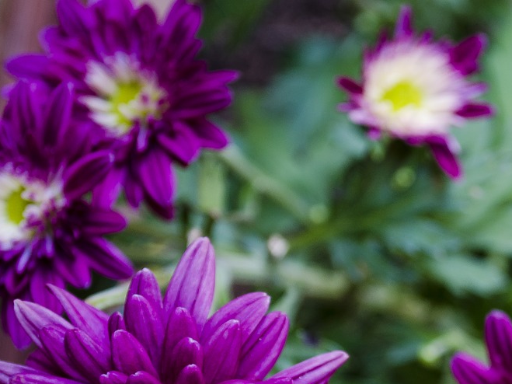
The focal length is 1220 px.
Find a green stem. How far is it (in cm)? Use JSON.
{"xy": [264, 182], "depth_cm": 27.0}
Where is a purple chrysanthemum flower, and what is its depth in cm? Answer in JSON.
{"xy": [20, 202], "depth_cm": 21.3}
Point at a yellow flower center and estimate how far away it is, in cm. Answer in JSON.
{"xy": [123, 93], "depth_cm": 22.4}
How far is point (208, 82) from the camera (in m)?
0.22
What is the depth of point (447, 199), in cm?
26.6
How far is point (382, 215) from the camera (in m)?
0.26
